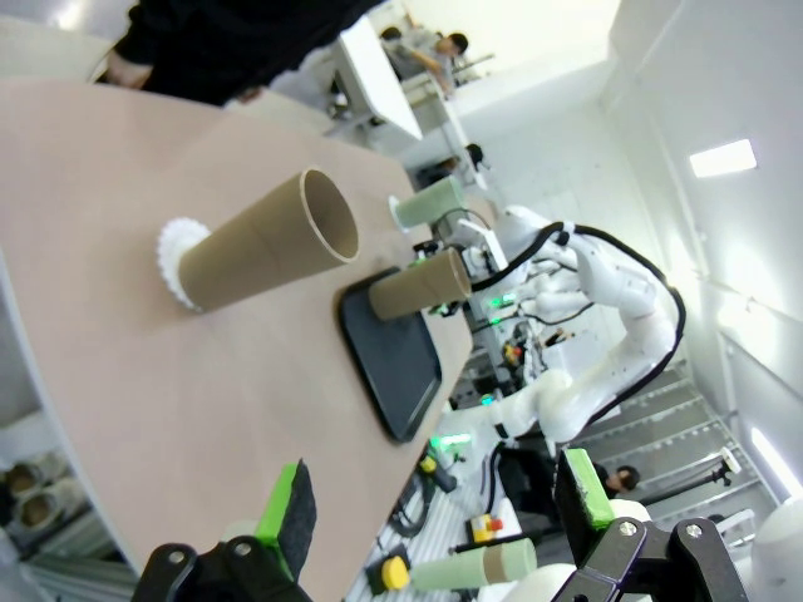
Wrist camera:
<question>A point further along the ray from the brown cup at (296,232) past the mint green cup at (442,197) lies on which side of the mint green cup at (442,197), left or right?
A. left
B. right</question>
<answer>B</answer>
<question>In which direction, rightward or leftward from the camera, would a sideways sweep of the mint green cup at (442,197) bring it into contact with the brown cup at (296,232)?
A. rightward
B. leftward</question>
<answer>B</answer>
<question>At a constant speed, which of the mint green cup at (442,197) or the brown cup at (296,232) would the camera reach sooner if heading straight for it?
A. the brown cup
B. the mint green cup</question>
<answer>A</answer>
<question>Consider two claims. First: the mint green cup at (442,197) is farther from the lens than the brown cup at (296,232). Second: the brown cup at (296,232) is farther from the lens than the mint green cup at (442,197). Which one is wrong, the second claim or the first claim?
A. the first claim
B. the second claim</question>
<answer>B</answer>
